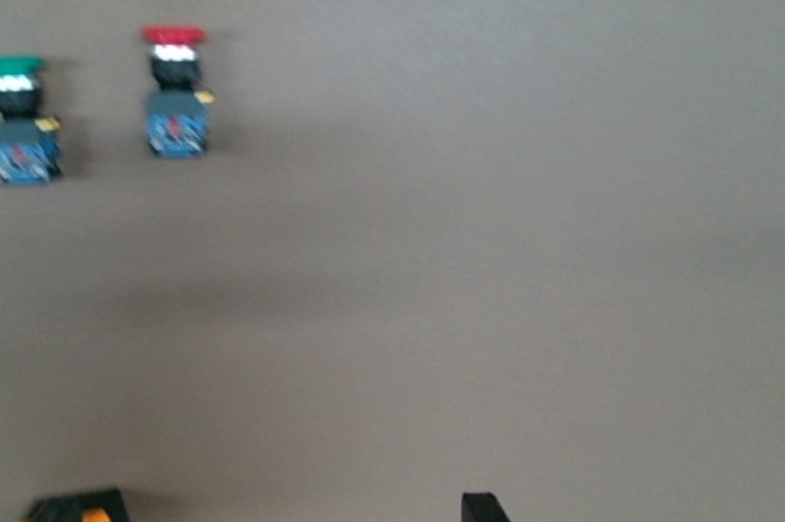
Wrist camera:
Query: Suppose someone mistakenly exchanged the positions of the green-capped button seen at column 19, row 121 and the toy figurine seen at column 178, row 96. Would the green-capped button seen at column 19, row 121 end up on the right or left of the toy figurine seen at column 178, row 96 from this camera's view?
A) left
B) right
Result: B)
Query: If a cursor that belongs on the green-capped button seen at column 19, row 121 sat on the toy figurine seen at column 178, row 96 instead, which way would it be off, left or right?
A) left
B) right
Result: B)
